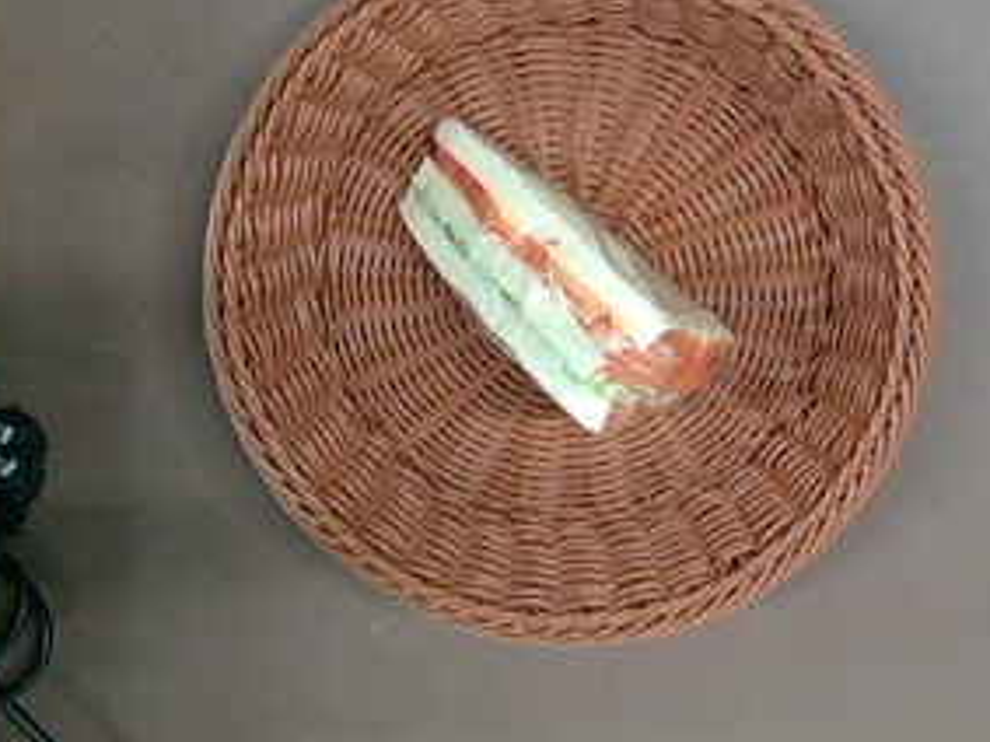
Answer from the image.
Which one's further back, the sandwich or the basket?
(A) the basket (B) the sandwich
(A) the basket
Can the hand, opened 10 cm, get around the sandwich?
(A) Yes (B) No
(A) Yes
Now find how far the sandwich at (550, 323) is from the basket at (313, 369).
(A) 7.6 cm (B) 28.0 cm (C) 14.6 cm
(C) 14.6 cm
